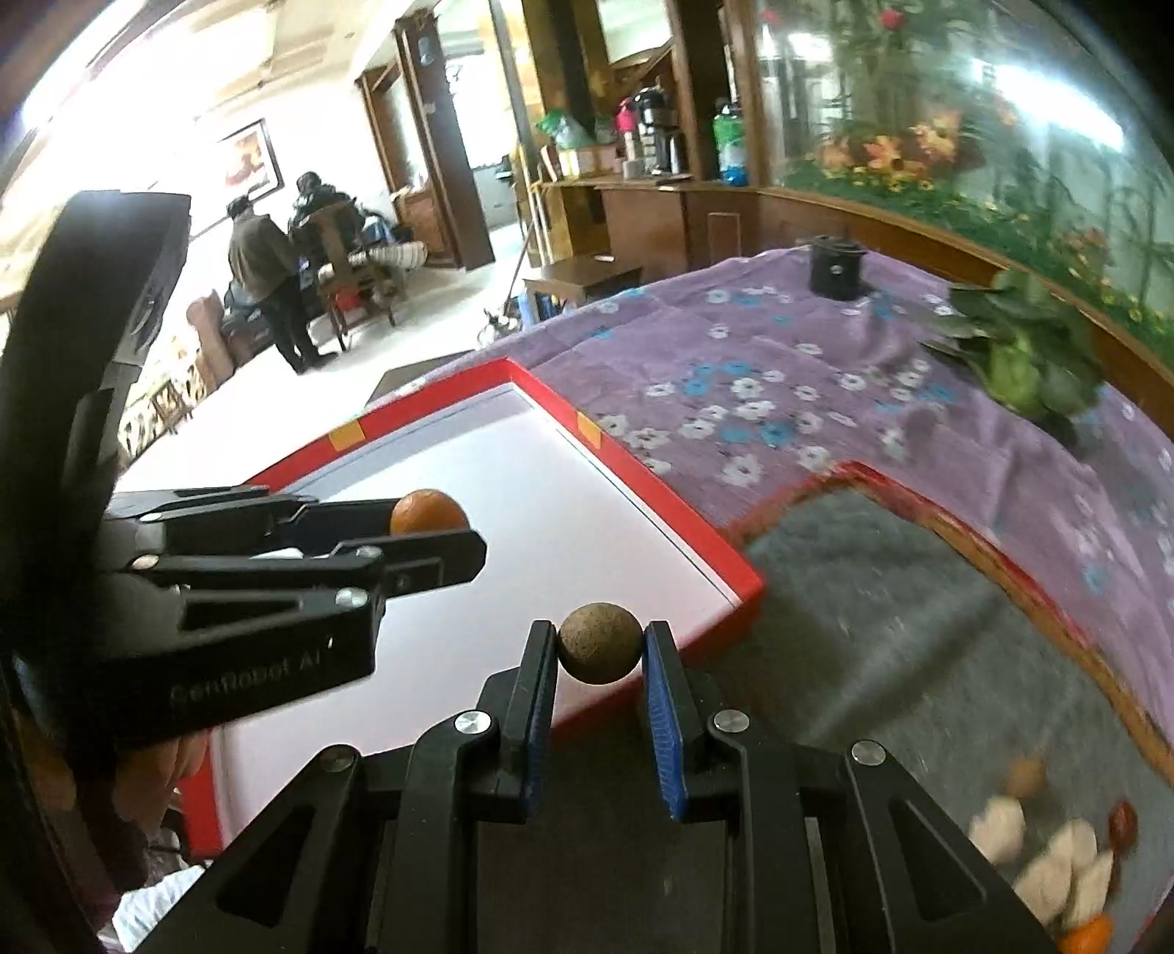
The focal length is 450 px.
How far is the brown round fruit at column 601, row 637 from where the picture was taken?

Approx. 4.4 inches

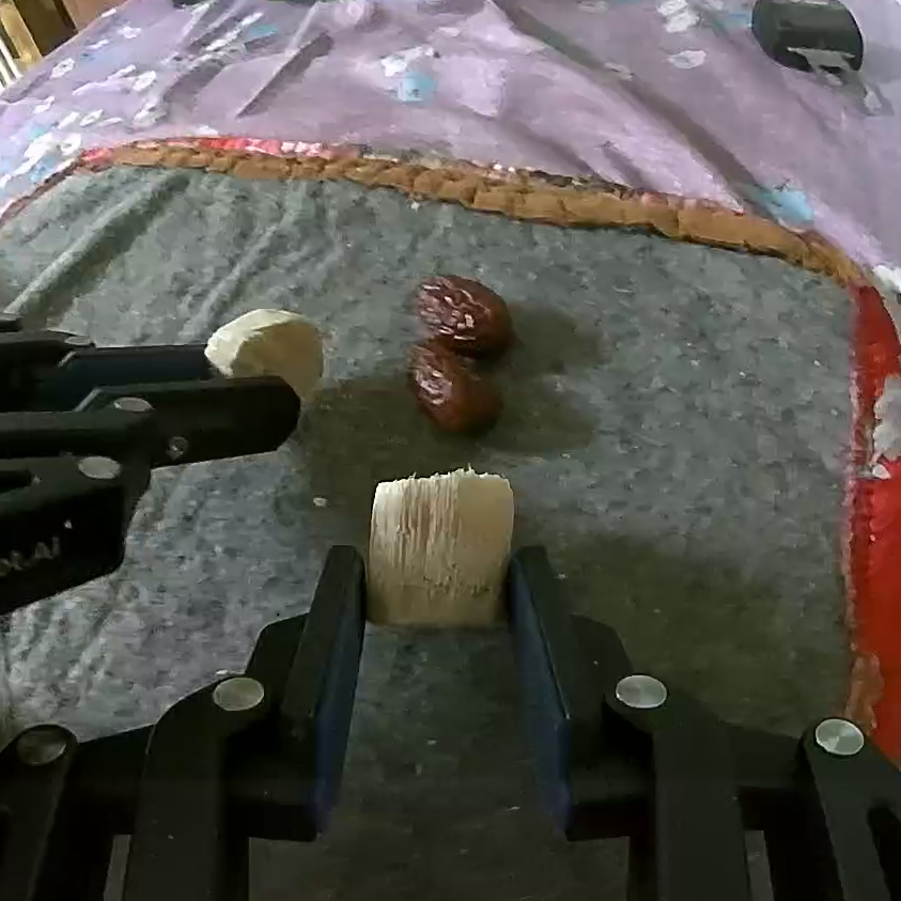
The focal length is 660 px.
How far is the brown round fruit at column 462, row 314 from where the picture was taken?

Approx. 6.6 inches

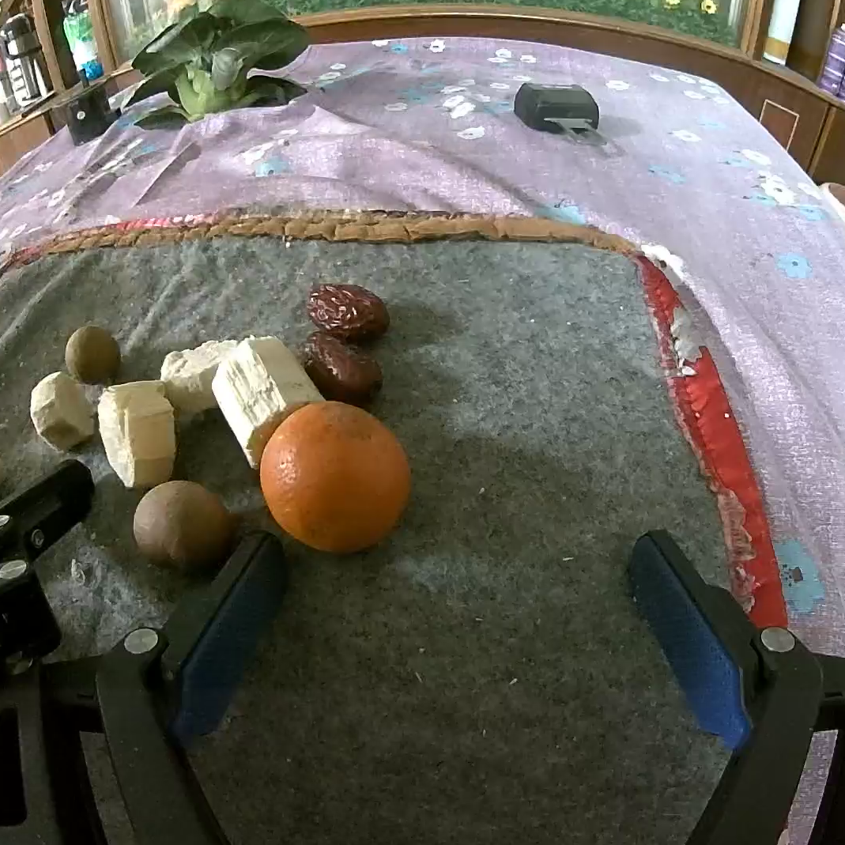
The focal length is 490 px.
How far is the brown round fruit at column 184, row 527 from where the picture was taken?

Approx. 4.0 inches

